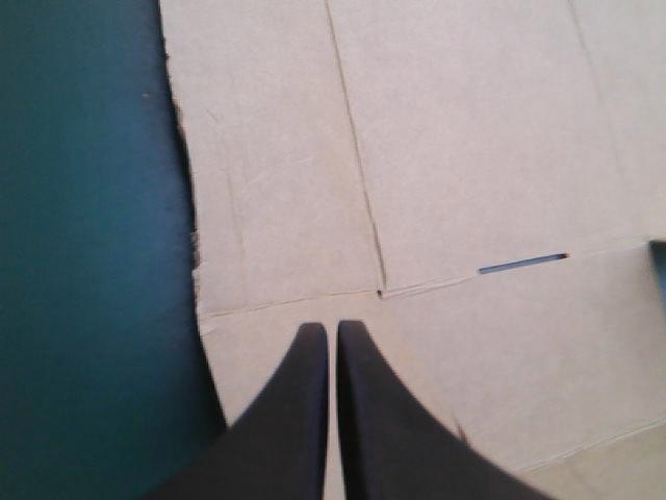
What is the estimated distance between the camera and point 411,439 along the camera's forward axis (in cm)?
7.1

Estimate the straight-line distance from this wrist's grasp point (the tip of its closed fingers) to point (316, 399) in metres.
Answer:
0.036

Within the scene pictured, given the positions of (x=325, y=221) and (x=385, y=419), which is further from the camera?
(x=325, y=221)

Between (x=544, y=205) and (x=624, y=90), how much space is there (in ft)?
0.361

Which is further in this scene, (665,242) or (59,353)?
(665,242)

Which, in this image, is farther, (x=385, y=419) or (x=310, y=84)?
(x=310, y=84)

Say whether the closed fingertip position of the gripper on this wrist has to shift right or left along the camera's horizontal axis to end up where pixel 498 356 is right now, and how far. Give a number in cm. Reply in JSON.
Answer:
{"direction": "right", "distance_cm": 9.0}

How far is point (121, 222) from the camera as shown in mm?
250

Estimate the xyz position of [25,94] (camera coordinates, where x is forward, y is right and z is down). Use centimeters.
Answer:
(25.5, -14.9, -6.4)

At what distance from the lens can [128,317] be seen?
0.239 m

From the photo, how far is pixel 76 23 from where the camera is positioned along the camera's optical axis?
0.271 metres

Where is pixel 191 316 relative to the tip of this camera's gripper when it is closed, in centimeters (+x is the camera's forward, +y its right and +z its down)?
(12.7, -6.7, 1.2)

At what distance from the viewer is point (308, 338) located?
0.106 meters

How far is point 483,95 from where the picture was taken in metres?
0.320

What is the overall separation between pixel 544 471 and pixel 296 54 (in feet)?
0.865

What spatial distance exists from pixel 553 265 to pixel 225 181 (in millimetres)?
193

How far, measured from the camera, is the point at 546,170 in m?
0.317

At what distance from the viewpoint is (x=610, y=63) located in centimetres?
35.0

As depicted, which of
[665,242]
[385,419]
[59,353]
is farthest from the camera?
[665,242]

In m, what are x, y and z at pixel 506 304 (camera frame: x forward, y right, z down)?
(0.289, 0.099, 0.045)

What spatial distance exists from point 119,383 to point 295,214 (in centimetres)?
11.5

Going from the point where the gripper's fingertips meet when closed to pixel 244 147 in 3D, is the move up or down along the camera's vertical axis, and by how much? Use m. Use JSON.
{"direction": "up", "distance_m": 0.073}

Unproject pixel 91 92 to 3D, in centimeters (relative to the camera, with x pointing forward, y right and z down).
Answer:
(26.3, -12.1, -6.7)

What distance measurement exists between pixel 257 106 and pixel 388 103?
7.7 cm

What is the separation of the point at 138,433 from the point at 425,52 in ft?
0.852

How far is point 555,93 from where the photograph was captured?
0.333 meters

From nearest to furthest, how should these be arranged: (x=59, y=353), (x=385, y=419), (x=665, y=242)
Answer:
(x=385, y=419) → (x=59, y=353) → (x=665, y=242)
